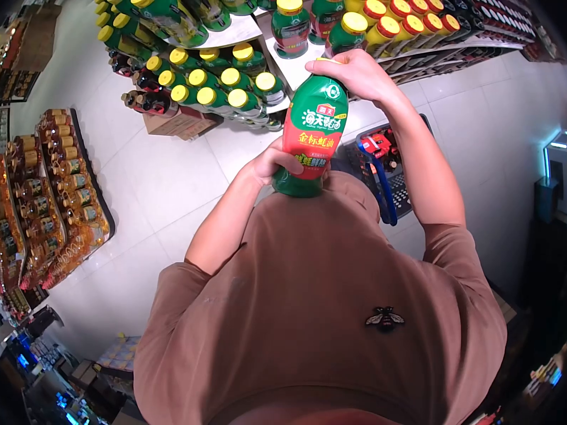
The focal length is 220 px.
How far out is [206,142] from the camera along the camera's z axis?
1.482 meters

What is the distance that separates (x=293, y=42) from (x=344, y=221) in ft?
1.631

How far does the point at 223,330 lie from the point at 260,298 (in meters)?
0.051

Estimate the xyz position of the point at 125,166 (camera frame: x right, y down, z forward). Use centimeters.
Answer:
(-149.7, -45.2, 164.8)

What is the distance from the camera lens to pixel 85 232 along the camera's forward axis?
148.8 cm

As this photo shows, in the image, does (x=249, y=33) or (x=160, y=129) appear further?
(x=160, y=129)

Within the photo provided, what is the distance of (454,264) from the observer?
20.1 cm

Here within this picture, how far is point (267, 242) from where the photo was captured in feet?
1.018

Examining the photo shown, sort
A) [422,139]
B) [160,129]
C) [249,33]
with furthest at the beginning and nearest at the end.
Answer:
[160,129], [249,33], [422,139]

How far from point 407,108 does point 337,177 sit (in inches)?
11.83

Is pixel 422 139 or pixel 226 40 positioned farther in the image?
pixel 226 40

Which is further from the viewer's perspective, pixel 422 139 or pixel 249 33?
pixel 249 33

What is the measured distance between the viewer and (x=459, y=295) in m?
0.152

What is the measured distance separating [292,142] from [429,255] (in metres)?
0.269

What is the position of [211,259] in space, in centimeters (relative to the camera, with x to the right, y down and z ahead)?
(-13.2, 8.5, 37.7)

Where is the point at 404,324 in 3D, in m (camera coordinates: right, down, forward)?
(0.104, 0.093, 0.145)

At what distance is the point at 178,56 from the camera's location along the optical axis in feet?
1.526

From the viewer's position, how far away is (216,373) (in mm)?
142

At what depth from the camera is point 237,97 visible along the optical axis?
1.788ft

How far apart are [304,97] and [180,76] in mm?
544

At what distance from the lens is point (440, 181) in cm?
25.8

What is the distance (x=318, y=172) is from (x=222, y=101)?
447mm

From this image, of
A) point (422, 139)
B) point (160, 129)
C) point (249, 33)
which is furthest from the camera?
point (160, 129)
